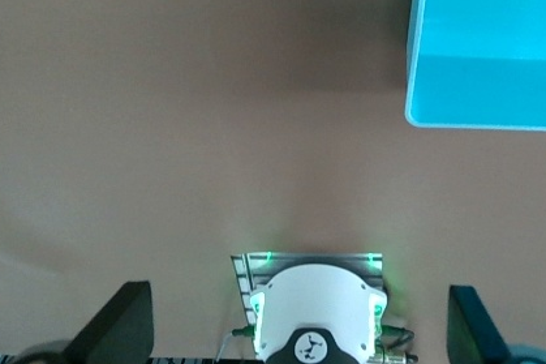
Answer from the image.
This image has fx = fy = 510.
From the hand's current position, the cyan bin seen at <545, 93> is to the right.
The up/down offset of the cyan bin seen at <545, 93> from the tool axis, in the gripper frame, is 4.6 cm up.
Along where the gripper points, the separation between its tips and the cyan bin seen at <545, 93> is 27.5 cm.
